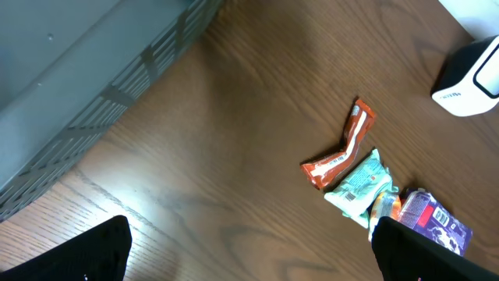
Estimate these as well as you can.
Could you work out how far sideways the hand has to go to line up with the green packet at column 368, row 180?
7.5 inches to the right
how far forward along the approach axis is the green packet at column 368, row 180 relative to the finger tips
10.7 inches
Left of the end effector or right of it, where's the purple packet at column 425, row 217?
right
Say whether the orange-and-white packet at column 323, row 170 is less than 10 inches from the pincer tips.
no
How far to go forward till I'm level with the purple packet at column 425, row 217?
9.5 inches
